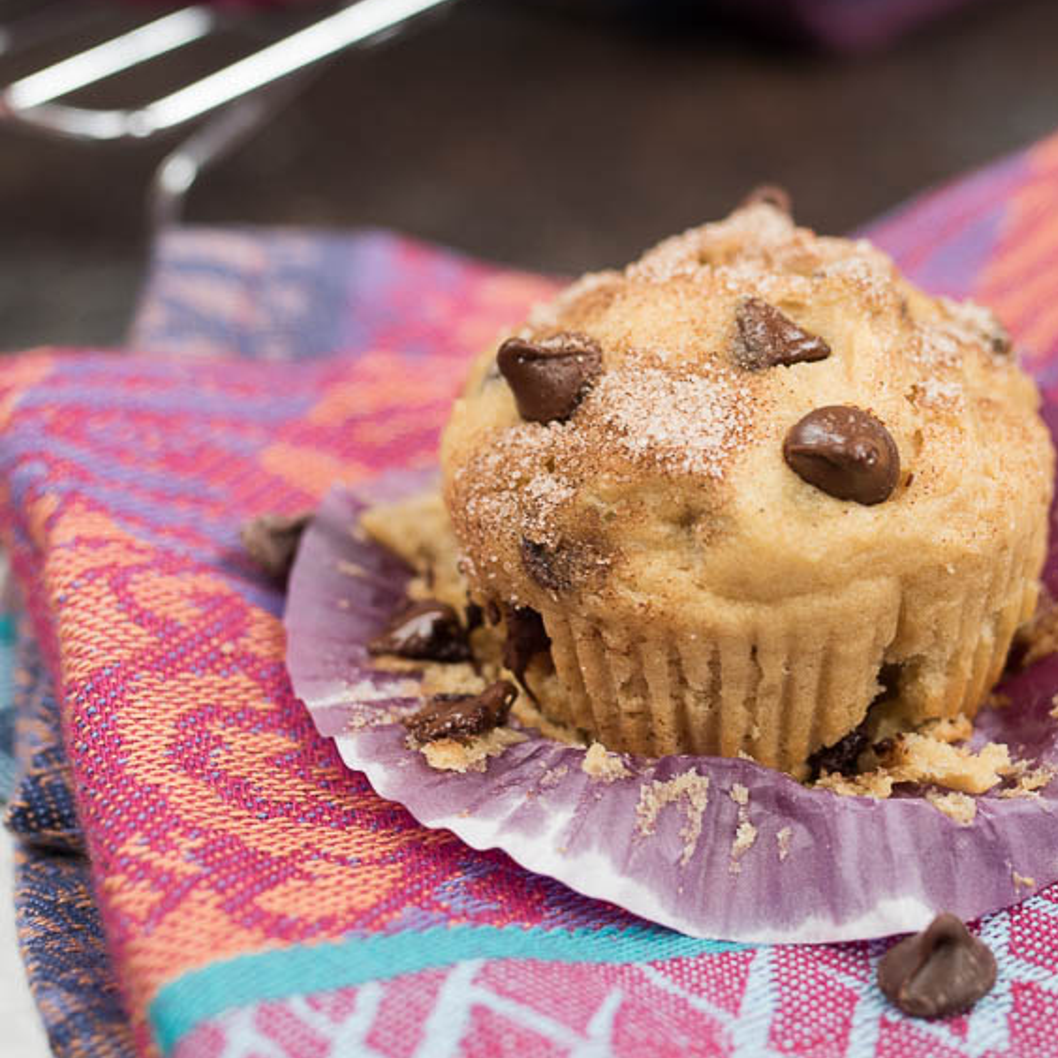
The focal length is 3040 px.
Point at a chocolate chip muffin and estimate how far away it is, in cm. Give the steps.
Position in the image: (756, 493)
Endpoints: (442, 470), (1045, 517)
Apparent span = sqrt((1045 - 442)^2 + (517 - 470)^2) = 605 px
Real span ≈ 6.8 cm
Distance = focal length * real span / apparent span = 3040 * 6.8 / 605 = 34.2 cm
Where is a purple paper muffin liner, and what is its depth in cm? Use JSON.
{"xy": [767, 814], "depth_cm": 32.6}
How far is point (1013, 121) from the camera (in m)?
0.609
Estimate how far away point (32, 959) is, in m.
0.329
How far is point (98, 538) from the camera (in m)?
0.363
